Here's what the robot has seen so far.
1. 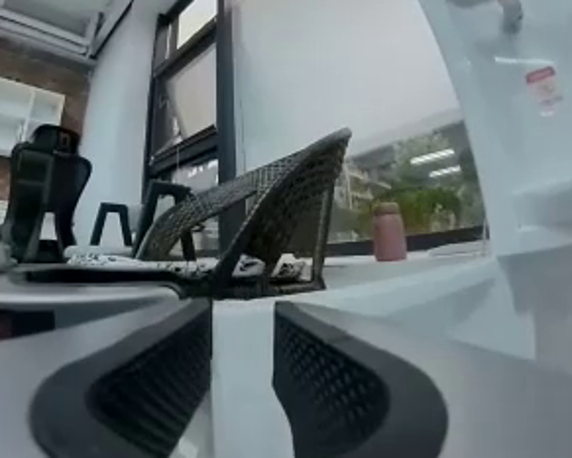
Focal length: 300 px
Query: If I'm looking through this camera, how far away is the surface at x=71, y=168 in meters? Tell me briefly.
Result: Roughly 1.45 m from the viewpoint.
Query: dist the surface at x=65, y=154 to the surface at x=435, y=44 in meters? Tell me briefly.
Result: It's about 1.89 m.
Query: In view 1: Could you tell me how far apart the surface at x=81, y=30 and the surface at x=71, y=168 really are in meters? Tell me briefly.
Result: Close to 2.28 m.
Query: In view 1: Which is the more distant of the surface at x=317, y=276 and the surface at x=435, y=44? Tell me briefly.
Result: The farther one is the surface at x=435, y=44.
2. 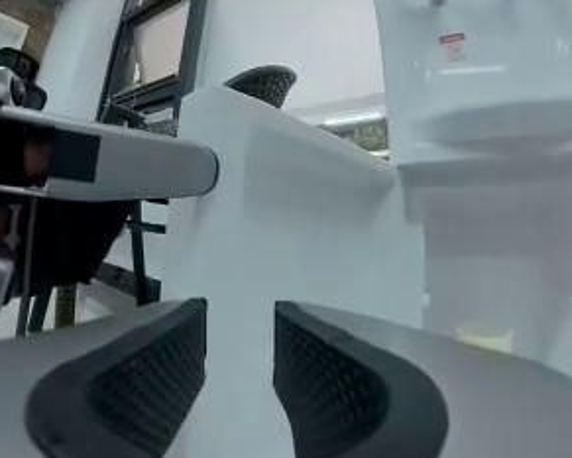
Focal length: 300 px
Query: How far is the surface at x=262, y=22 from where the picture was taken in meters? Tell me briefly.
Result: 1.24 m or so.
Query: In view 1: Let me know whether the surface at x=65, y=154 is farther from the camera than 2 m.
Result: No.
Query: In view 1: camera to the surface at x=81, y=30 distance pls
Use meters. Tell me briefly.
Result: It's roughly 2.35 m from the lens.
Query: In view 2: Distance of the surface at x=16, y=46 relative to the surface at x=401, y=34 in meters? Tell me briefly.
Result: Straight line: 3.15 m.
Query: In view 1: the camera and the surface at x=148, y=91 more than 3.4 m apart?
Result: No.
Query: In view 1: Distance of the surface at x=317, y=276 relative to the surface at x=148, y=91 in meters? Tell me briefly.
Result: Somewhere around 2.25 m.
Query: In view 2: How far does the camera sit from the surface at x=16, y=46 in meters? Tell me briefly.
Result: Roughly 1.67 m.
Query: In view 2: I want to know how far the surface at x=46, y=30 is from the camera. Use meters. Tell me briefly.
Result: Roughly 1.99 m from the viewpoint.
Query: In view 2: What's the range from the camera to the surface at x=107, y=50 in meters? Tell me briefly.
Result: Depth: 1.76 m.
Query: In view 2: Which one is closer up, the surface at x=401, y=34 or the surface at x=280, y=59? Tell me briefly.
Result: The surface at x=401, y=34 is closer to the camera.
